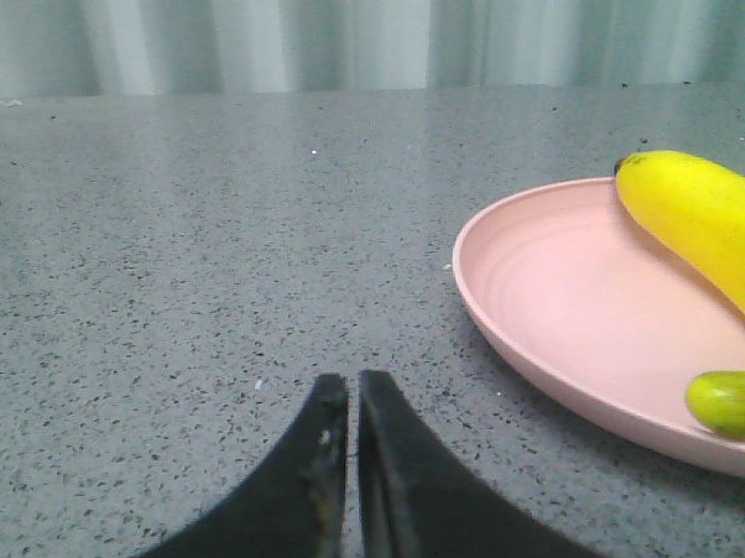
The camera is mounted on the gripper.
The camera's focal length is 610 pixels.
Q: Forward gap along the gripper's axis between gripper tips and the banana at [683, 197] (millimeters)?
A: 157 mm
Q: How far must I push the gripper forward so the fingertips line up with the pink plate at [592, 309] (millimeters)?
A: 139 mm
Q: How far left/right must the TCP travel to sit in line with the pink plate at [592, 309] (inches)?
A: Right: 4.1 in
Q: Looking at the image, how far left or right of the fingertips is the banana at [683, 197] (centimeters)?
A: Right: 14.4 cm
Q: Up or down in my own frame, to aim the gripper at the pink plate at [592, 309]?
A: Down
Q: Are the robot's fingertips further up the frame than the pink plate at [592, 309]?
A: No
